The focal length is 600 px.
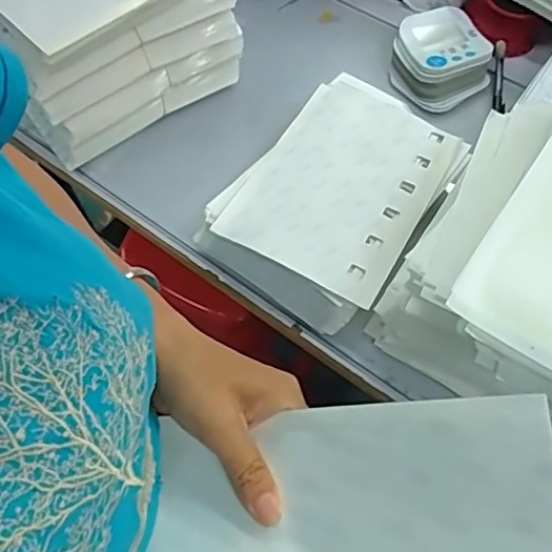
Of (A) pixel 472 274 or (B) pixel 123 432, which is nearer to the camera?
(B) pixel 123 432

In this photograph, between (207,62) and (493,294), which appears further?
(207,62)

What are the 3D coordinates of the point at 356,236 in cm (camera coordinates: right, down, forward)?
(7.6, -3.8, 55.6)

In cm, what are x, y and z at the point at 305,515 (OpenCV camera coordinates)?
(1.6, 12.6, 32.2)

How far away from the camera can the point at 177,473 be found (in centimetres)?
34.1

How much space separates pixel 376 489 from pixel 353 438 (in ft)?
0.09

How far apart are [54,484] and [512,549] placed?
206 mm

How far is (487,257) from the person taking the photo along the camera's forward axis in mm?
399

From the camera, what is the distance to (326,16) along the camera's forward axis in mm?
748

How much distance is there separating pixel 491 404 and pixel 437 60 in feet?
1.59

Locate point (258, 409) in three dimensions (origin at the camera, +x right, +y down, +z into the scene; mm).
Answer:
(-9, 72, 332)

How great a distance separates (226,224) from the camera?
0.56 metres

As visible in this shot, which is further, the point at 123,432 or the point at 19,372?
the point at 123,432

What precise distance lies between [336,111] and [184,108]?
182 mm

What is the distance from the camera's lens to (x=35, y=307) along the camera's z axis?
0.24 m

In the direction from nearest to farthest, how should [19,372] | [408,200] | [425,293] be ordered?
[19,372] < [425,293] < [408,200]

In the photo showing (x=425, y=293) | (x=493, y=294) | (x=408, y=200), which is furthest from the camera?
(x=408, y=200)

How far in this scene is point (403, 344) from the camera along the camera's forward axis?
50.4 cm

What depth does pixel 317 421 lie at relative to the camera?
32.4cm

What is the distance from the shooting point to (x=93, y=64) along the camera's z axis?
57.6 cm

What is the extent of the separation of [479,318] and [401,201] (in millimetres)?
220

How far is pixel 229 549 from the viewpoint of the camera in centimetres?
32.8

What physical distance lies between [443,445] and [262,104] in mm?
494
